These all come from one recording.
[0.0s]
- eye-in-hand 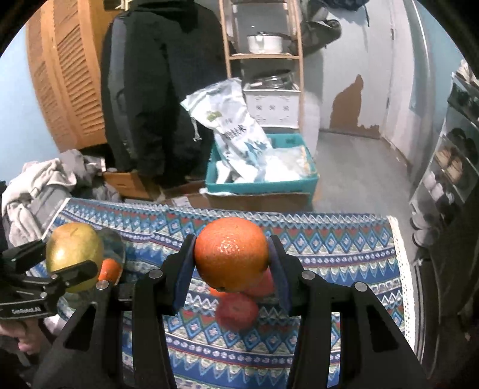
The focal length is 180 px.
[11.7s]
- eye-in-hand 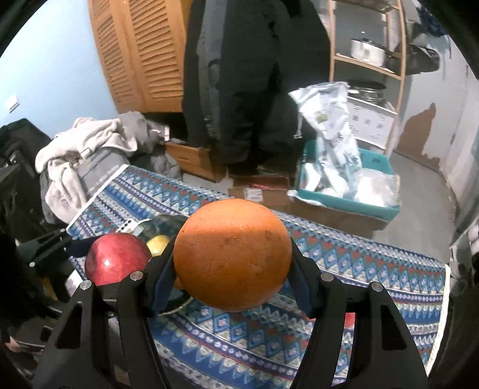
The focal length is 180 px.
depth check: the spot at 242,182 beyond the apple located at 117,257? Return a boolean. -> true
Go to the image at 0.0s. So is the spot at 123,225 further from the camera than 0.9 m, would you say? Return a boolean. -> false
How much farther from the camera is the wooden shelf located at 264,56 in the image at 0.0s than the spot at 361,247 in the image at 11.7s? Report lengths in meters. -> 0.246 m
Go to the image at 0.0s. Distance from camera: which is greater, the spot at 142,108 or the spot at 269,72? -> the spot at 269,72
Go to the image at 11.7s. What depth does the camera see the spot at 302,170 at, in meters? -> 0.532 m
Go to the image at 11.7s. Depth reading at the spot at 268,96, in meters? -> 0.508 m
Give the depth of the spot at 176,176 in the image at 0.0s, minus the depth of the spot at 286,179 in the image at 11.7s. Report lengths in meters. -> 0.170 m
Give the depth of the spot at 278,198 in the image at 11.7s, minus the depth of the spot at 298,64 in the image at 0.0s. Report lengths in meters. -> 0.212 m
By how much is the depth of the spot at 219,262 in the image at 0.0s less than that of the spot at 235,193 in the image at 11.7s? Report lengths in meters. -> 0.704 m
